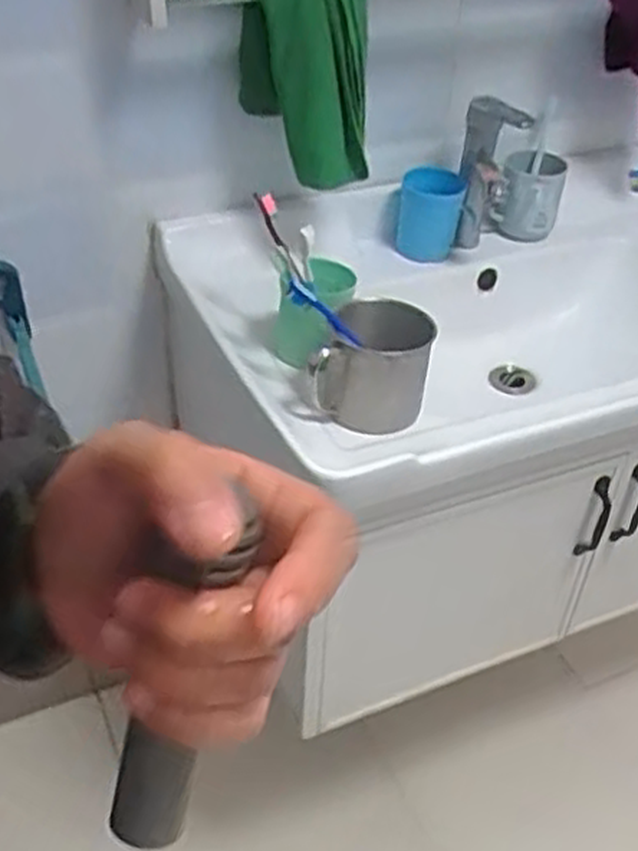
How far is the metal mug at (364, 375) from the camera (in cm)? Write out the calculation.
Edges: (371, 299), (371, 435)
Real size ≈ 13.5 cm
Apparent size = 435 - 299 = 136 px
Focal length ≈ 880 px
Distance from the camera = focal length * real size / apparent size = 880 * 13.5 / 136 = 87.4 cm
